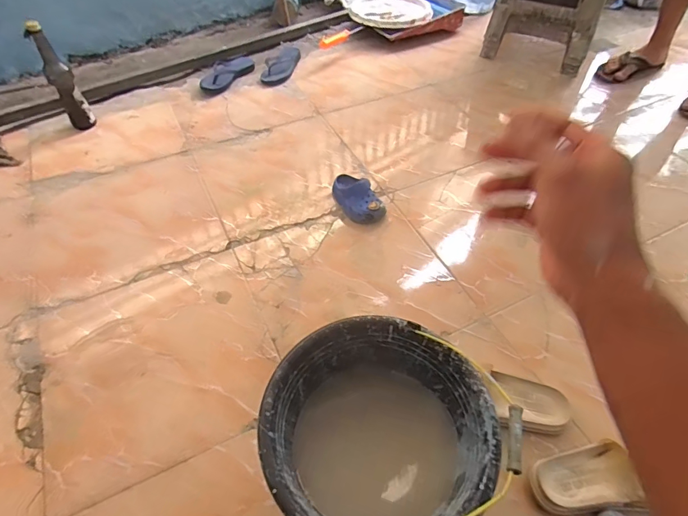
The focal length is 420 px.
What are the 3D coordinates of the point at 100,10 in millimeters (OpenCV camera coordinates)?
(-830, -844, 1433)

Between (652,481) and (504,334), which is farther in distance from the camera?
(504,334)

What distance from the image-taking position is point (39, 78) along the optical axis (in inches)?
55.32

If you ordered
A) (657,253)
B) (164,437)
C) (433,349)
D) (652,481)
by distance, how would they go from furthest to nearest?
(657,253) → (164,437) → (433,349) → (652,481)

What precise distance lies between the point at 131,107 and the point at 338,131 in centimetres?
66.8

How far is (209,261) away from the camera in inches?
36.54

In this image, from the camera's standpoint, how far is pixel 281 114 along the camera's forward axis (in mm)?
1289

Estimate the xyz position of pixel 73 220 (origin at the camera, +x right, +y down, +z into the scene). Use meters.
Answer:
(-0.635, -0.089, 0.989)

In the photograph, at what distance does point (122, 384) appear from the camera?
75.7cm

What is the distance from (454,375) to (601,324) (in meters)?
0.362

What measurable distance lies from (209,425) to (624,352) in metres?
0.654

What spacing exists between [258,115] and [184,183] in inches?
13.98

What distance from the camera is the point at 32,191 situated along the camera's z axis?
42.56 inches

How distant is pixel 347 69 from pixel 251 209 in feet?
2.445

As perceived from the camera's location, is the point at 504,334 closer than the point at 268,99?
Yes

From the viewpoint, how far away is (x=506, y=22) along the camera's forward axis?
4.722ft

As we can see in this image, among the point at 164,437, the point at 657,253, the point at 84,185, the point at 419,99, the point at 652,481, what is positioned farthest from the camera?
the point at 419,99

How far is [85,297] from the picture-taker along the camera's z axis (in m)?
0.868

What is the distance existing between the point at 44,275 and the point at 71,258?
0.064 meters

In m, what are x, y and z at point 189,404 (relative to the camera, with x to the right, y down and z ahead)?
(-0.268, 0.256, 0.732)

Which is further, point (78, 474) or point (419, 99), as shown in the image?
point (419, 99)

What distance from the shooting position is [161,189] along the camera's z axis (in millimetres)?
1061

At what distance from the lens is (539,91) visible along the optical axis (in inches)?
59.52
